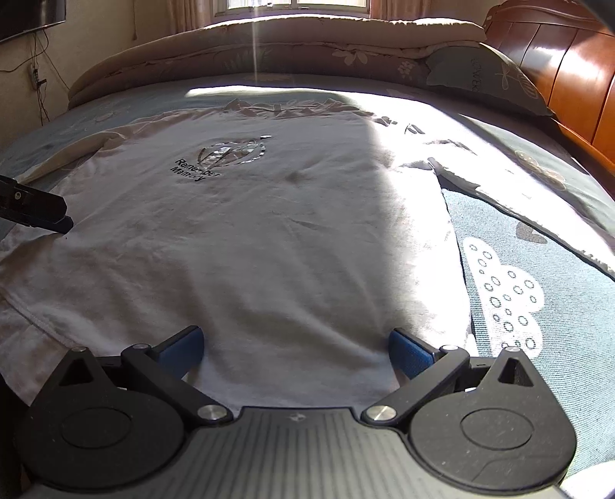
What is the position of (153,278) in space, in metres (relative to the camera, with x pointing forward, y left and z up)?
(0.175, 0.096, -0.009)

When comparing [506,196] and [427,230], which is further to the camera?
[506,196]

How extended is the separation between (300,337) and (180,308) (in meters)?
0.073

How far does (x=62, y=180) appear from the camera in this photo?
0.937 ft

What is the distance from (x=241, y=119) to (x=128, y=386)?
16.87 inches

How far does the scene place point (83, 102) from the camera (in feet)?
3.121

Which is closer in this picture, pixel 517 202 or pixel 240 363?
pixel 240 363

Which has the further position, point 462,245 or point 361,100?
point 361,100

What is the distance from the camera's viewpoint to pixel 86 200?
25.3 cm

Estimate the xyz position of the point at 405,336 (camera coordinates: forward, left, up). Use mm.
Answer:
(123, -49, -33)

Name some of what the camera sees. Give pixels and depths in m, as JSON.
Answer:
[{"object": "bed", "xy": [538, 238], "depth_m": 0.209}]

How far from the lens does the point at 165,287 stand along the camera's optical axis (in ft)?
0.557

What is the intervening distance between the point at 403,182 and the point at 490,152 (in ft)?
0.846

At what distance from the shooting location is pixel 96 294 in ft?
0.541

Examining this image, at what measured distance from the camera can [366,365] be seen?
13.8cm

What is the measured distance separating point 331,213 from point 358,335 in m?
0.106

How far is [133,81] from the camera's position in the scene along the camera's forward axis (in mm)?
885

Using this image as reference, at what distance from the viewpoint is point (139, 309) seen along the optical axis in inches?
6.23
